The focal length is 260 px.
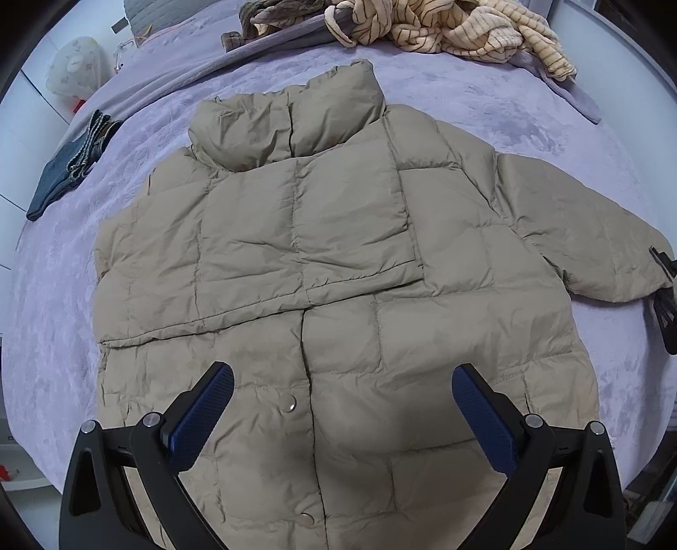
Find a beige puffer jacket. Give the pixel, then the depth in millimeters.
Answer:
(330, 270), 205 millimeters

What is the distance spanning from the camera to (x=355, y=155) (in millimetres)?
218

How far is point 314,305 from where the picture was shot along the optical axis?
207 mm

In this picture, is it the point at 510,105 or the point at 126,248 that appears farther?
the point at 510,105

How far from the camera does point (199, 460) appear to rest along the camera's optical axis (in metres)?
0.17

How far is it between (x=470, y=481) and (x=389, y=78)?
0.50 metres

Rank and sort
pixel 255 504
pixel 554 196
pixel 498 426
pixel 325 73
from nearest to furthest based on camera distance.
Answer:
pixel 498 426, pixel 255 504, pixel 554 196, pixel 325 73

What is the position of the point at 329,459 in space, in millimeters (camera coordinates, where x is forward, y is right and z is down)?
(163, -7, 125)

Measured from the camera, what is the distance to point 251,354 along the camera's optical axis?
0.20 metres

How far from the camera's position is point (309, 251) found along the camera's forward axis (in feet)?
0.69

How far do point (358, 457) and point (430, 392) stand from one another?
0.234ft

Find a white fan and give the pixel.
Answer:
(71,68)

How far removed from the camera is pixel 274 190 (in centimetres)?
22.3

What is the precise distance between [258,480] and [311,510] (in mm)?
48

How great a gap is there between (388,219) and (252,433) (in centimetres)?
20.2

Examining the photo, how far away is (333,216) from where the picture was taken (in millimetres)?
210

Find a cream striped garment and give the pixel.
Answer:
(448, 25)

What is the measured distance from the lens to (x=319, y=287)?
20.4 centimetres

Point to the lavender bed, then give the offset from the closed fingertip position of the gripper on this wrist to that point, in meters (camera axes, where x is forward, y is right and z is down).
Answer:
[507, 110], offset (0.139, 0.261, -0.309)

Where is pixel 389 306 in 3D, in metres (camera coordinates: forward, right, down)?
(0.201, 0.039, 0.014)

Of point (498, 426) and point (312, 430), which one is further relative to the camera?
point (312, 430)
